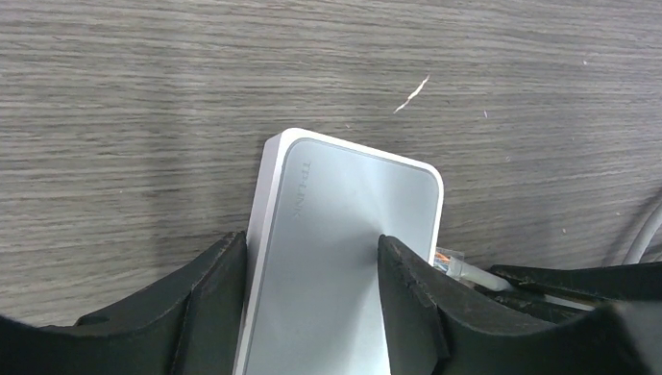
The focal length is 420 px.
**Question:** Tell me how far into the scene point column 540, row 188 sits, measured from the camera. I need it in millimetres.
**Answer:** 216 mm.

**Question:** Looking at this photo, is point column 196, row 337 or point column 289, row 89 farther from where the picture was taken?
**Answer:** Point column 289, row 89.

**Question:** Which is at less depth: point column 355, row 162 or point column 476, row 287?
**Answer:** Point column 355, row 162 is nearer.

